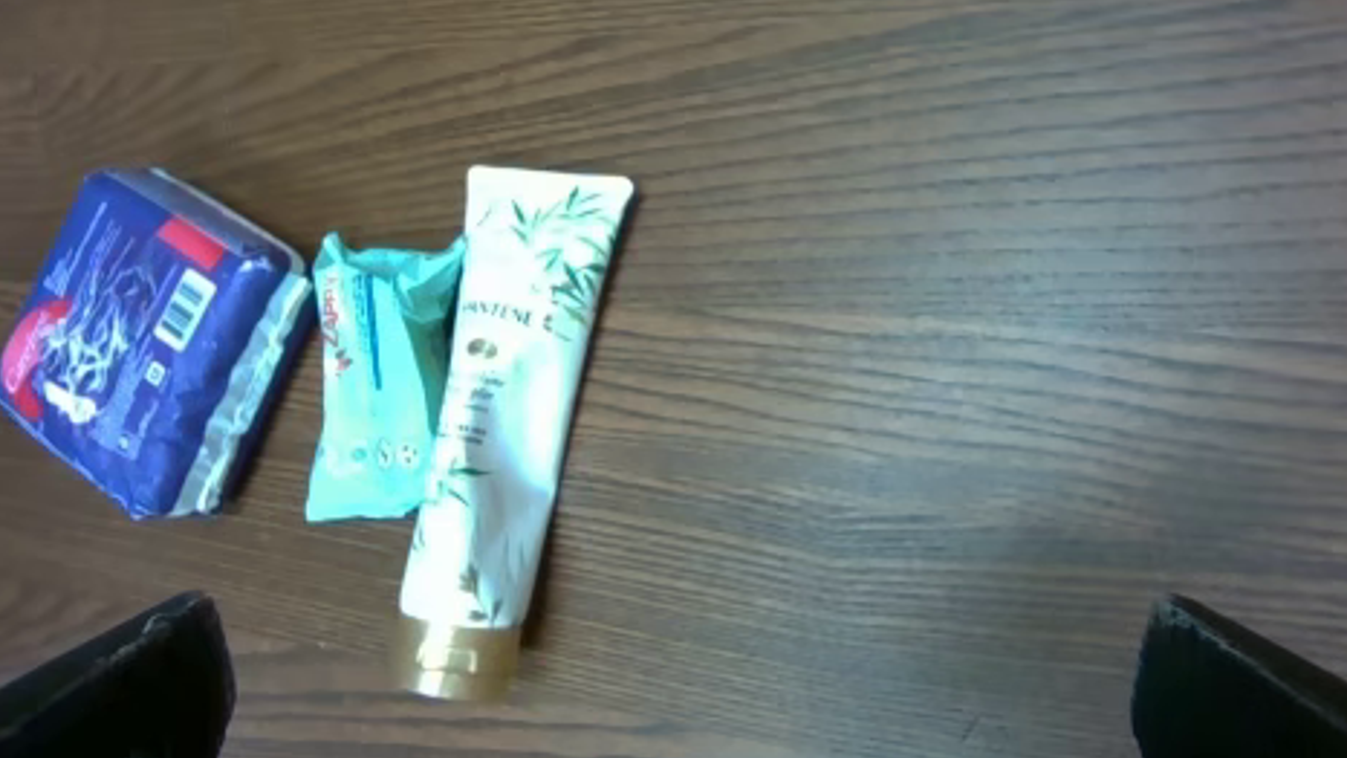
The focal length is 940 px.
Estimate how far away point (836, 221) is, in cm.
37.1
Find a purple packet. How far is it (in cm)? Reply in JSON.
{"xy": [160, 322], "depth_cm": 40.8}
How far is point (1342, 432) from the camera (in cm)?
30.3
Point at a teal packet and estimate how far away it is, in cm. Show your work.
Position in the image: (385, 287)
Edge pixels: (378, 516), (390, 250)
Apparent size = sqrt((390 - 378)**2 + (516 - 250)**2) = 266 px
Actual size ~ 11.7 cm
Distance = focal length * actual size / apparent size = 940 * 11.7 / 266 = 41.3 cm
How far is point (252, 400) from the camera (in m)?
0.425
